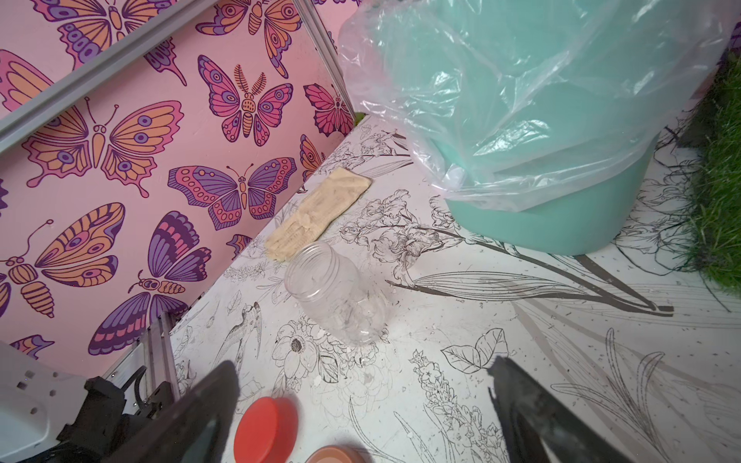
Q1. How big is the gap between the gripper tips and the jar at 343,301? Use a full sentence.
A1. The separation between the fingertips and the jar at 343,301 measures 7.1 inches.

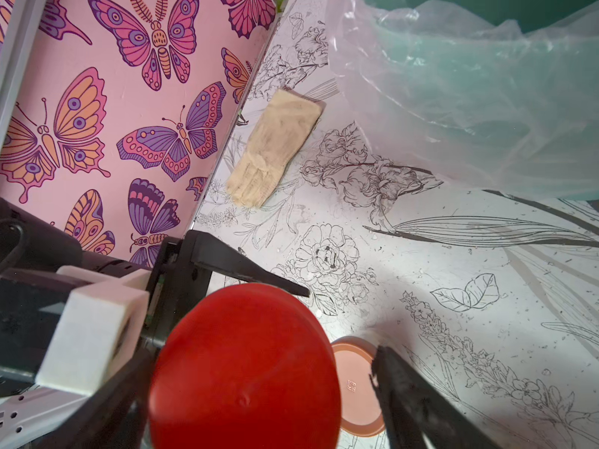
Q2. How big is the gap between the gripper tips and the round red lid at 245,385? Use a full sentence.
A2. The separation between the fingertips and the round red lid at 245,385 measures 0.7 inches.

